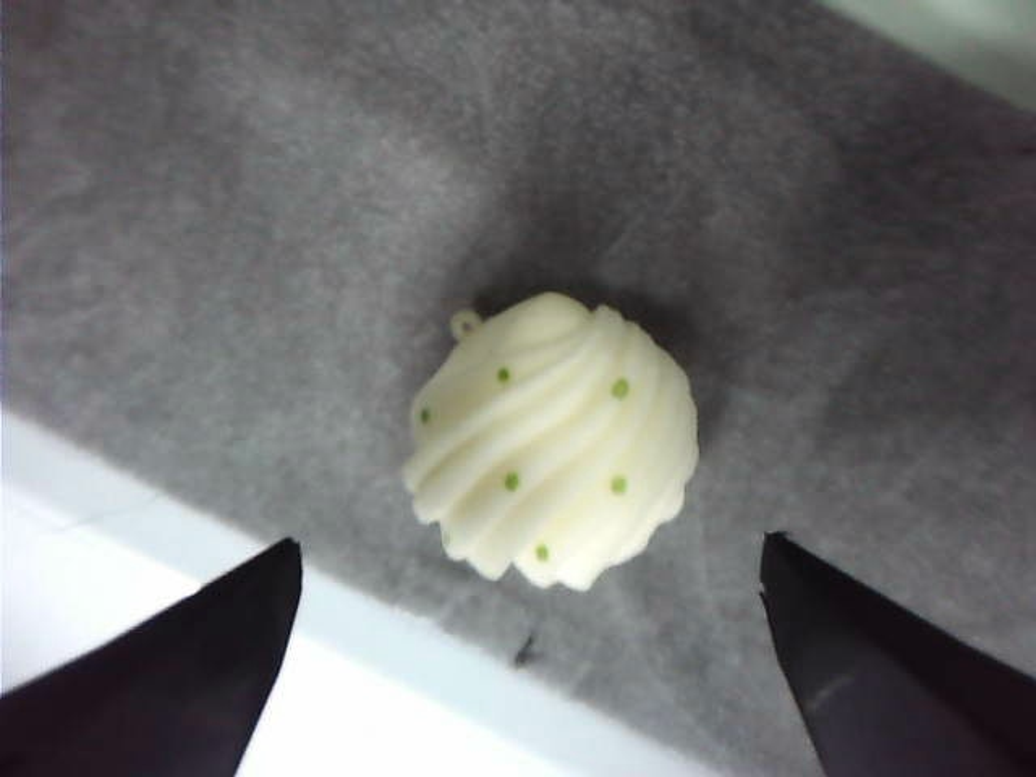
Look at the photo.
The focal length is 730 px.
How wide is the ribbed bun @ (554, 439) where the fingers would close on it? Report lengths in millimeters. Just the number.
55
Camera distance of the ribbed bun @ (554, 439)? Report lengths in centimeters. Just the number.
12.9
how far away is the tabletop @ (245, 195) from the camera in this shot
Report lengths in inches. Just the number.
5.9
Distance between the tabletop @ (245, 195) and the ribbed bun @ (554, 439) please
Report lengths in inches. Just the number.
3.2
